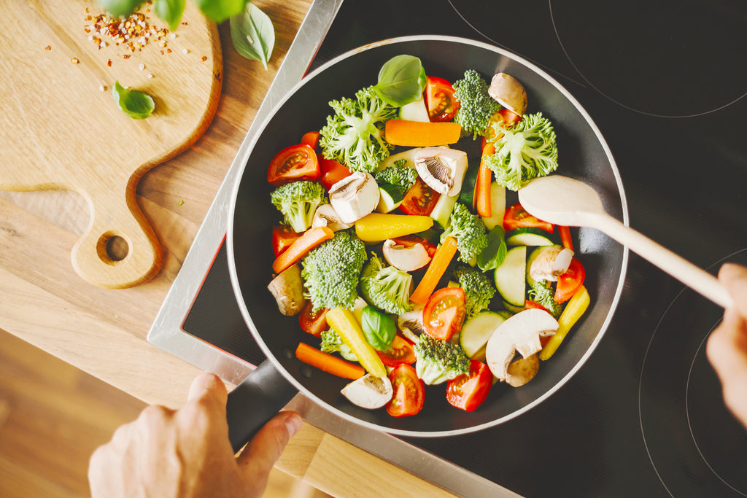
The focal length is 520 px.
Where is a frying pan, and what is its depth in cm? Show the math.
Pixel: (265, 215)
Endpoints: (229, 397), (582, 111)
Size in pixels = √((582 - 229)² + (397 - 111)²) = 454 px
True size ≈ 30.3 cm
Depth = focal length × true size / size in pixels = 520 × 30.3 / 454 = 34.7 cm
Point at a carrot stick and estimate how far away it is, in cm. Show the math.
Pixel: (422, 133)
Endpoints: (384, 132), (461, 133)
Size in pixels = √((461 - 384)² + (133 - 132)²) = 77 px
True size ≈ 5.4 cm
Depth = focal length × true size / size in pixels = 520 × 5.4 / 77 = 36.5 cm
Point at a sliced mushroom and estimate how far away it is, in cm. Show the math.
Pixel: (518, 340)
Endpoints: (489, 367), (547, 312)
Size in pixels = √((547 - 489)² + (367 - 312)²) = 80 px
True size ≈ 5.3 cm
Depth = focal length × true size / size in pixels = 520 × 5.3 / 80 = 34.5 cm
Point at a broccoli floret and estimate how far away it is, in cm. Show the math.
Pixel: (358, 131)
Endpoints: (346, 165), (372, 87)
Size in pixels = √((372 - 346)² + (165 - 87)²) = 82 px
True size ≈ 5.6 cm
Depth = focal length × true size / size in pixels = 520 × 5.6 / 82 = 35.5 cm
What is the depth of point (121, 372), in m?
0.371
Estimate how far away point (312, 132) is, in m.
0.363
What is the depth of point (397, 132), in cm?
36.1
